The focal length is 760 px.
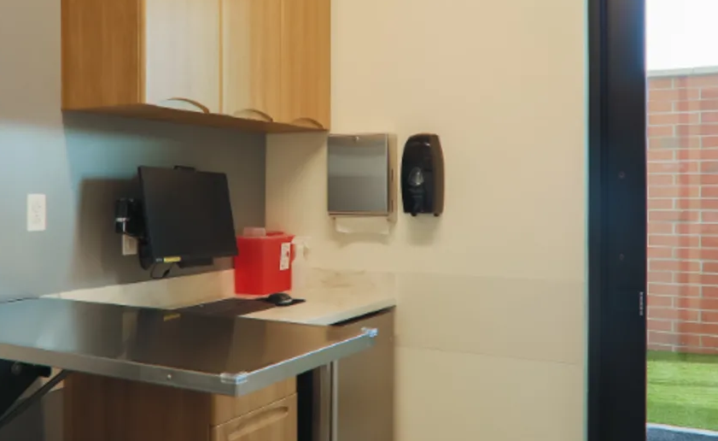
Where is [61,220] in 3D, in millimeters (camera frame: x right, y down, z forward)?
(-984, -2, 2468)

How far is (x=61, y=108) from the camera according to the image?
2449 millimetres

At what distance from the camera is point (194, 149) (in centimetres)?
306

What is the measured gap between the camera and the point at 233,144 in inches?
130

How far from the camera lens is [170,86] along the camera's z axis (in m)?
2.43

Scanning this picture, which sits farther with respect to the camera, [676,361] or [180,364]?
[676,361]

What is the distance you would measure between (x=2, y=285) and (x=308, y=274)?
4.80 feet

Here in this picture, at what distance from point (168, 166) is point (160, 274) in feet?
1.38

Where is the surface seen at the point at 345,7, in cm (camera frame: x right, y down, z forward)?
(-6, -96, 337)

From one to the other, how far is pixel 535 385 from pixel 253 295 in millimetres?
1209

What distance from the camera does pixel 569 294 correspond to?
2958 mm

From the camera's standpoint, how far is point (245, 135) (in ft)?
11.2

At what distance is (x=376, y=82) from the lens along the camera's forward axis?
3.31 metres

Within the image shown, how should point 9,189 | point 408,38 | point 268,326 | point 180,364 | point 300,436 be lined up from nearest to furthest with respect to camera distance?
point 180,364
point 268,326
point 9,189
point 300,436
point 408,38

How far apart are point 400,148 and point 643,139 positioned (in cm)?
97

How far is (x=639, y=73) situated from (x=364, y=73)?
1.12 metres

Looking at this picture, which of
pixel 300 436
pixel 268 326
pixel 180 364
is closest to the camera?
pixel 180 364

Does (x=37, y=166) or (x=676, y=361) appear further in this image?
(x=676, y=361)

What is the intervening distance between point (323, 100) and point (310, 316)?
1.09 meters

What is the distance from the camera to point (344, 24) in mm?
3370

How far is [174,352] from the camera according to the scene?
63.2 inches

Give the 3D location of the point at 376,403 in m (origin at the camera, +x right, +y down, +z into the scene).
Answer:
(0.07, 0.74, 3.10)

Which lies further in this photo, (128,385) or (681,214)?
(681,214)
